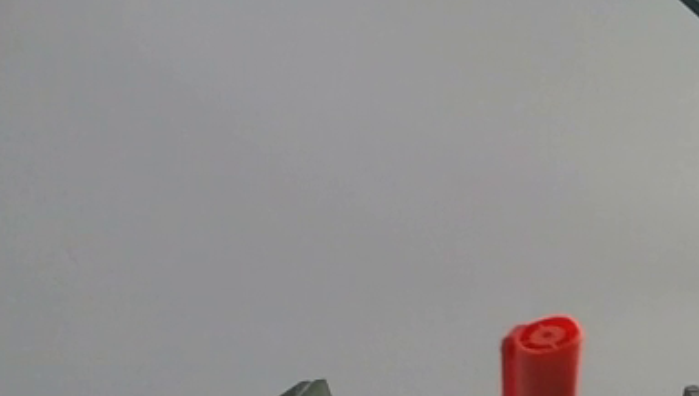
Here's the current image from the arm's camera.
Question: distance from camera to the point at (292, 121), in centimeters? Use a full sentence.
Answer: The distance from the camera to the point at (292, 121) is 85.3 cm.

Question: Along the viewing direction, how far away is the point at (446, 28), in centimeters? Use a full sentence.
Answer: The point at (446, 28) sits 84.2 cm from the camera.

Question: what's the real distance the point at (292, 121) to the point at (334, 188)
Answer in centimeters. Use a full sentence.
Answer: Measured point to point, the point at (292, 121) and the point at (334, 188) are 8.1 cm apart.

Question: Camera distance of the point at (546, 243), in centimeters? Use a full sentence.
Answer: The point at (546, 243) lies at roughly 80.8 cm from the camera.

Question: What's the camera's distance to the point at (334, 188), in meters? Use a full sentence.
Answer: Relative to the camera, the point at (334, 188) sits at a depth of 0.841 m.

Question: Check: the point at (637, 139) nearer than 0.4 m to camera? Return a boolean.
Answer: false

